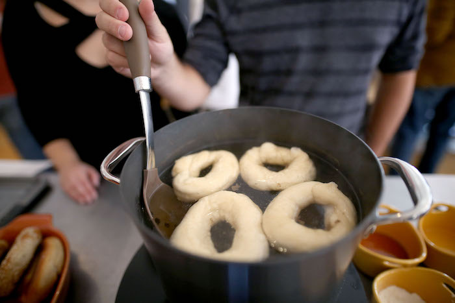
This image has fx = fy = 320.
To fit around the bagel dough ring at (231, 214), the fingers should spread 3.7 inches.
